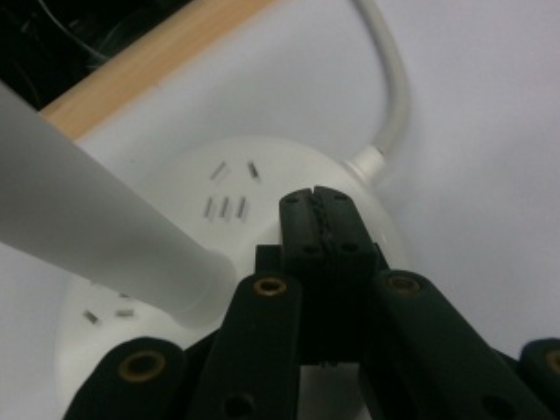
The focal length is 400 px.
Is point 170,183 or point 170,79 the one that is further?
point 170,79

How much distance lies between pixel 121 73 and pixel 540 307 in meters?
0.282

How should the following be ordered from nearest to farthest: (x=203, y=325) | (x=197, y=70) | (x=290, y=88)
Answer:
(x=203, y=325)
(x=290, y=88)
(x=197, y=70)

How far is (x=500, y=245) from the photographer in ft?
0.395

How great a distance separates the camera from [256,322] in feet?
0.191

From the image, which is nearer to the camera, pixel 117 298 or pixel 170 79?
pixel 117 298

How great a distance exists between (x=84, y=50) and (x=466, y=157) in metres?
1.519

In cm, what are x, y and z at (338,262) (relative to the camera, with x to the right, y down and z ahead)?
(1.0, 0.9, 6.9)

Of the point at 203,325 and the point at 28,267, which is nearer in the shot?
the point at 203,325

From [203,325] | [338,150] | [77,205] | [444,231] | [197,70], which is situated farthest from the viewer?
[197,70]

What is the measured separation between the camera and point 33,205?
65 mm

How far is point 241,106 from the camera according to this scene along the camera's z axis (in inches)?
7.48

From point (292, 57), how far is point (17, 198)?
0.520 ft

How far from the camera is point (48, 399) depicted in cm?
15.3

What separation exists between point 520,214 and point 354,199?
0.178ft

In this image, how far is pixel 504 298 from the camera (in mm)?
113

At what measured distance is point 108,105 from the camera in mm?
235

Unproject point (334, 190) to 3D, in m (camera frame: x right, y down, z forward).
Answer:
(0.015, -0.005, 0.107)

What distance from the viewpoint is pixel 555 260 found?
0.114m

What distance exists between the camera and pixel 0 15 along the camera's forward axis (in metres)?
1.121

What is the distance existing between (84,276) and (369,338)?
0.197ft

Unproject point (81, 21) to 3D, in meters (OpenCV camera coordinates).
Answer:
(-0.677, -0.642, 1.321)

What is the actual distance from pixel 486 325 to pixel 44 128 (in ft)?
0.387
